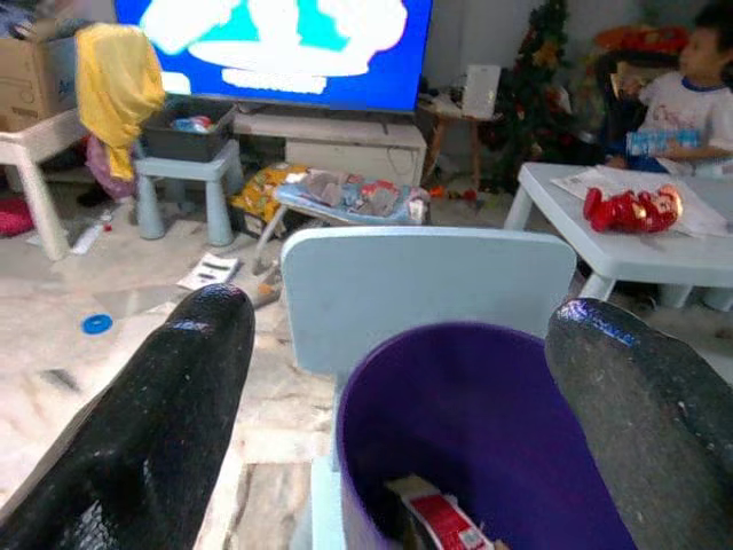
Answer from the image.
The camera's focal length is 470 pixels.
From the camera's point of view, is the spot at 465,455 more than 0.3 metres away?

Yes

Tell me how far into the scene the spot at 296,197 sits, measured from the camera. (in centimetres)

123.6 centimetres

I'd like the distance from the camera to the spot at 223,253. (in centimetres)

157.7 centimetres

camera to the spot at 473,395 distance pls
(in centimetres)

52.4 centimetres

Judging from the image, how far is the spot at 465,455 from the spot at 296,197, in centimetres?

85.1 centimetres

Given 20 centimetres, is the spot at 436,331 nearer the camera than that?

No

